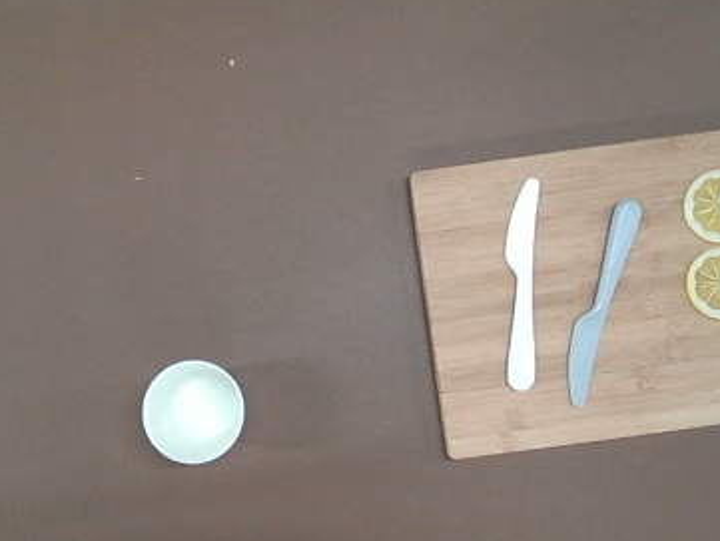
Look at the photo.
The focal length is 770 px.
real distance the spot at column 521, row 96 to the spot at column 429, row 304 - 19 cm.
the spot at column 521, row 96 camera range - 68 cm.
the spot at column 226, row 224 to the spot at column 146, row 300 dist - 9 cm.
viewer distance to the spot at column 40, row 144 - 66 cm.
camera depth of the spot at column 477, row 118 - 67 cm.
